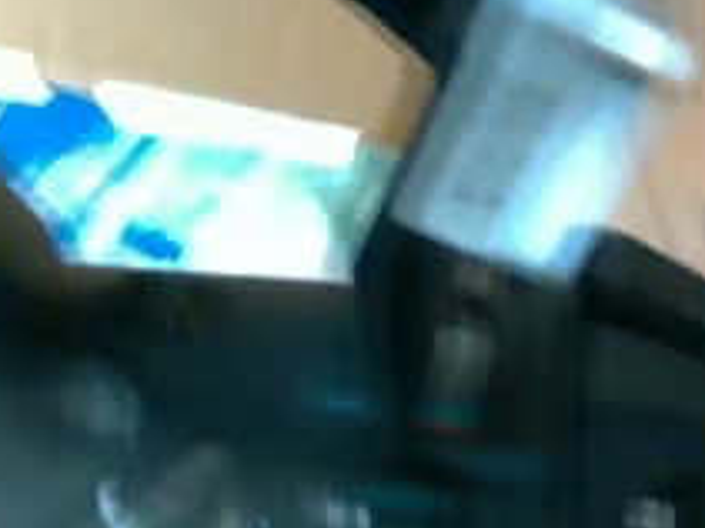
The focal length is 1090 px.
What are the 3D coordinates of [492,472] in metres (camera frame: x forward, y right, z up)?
(0.162, 0.021, -0.030)

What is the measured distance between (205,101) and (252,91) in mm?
44

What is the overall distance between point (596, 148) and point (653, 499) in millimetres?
57

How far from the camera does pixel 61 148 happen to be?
3.312 ft

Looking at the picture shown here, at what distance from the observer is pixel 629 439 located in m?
0.163

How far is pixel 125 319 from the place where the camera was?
0.190 m

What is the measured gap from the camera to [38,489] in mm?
182

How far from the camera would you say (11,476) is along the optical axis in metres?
0.176

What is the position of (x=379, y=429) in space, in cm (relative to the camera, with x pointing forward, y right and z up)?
(16.9, 0.5, -2.5)

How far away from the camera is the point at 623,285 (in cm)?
18.3

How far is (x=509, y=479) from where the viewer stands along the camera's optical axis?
0.532ft

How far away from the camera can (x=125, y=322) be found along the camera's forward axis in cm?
19.0

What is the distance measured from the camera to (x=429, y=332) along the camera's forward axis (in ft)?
0.561

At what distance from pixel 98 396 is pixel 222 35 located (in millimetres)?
795

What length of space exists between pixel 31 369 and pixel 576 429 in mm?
81

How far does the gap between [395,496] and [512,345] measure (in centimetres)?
2.8

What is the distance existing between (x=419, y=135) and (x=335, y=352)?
0.047m

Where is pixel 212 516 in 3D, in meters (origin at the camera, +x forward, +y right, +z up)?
(0.098, -0.012, -0.021)
